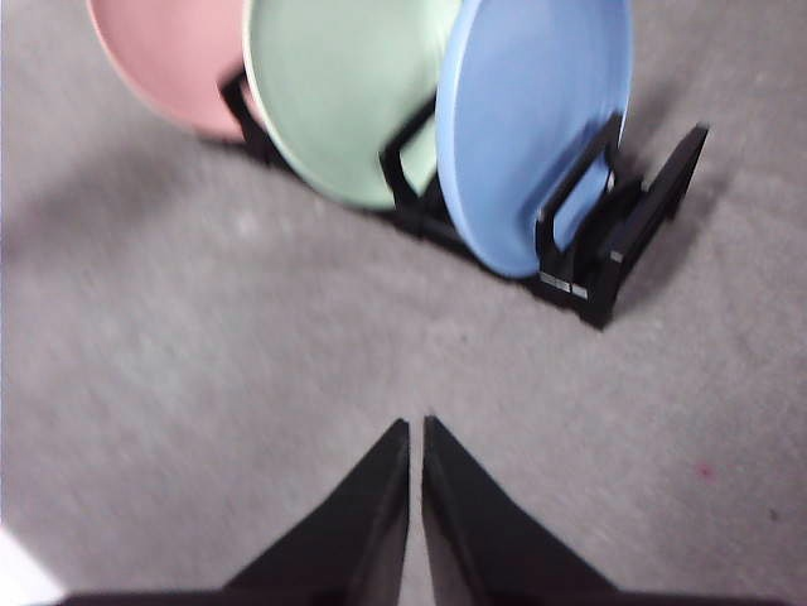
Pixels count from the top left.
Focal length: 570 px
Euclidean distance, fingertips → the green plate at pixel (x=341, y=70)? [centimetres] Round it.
Roughly 36 centimetres.
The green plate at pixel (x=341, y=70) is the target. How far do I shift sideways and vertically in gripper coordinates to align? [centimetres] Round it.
5 centimetres to the left and 8 centimetres up.
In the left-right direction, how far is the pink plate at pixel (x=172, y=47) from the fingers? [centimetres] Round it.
19 centimetres to the left.
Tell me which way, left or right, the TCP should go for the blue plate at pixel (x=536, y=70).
Right.
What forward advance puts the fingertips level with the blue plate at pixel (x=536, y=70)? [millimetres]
Roughly 263 millimetres.
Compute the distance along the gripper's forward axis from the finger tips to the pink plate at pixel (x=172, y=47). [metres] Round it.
Roughly 0.39 metres.
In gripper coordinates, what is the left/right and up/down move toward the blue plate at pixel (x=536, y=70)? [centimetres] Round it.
7 centimetres to the right and 8 centimetres up.
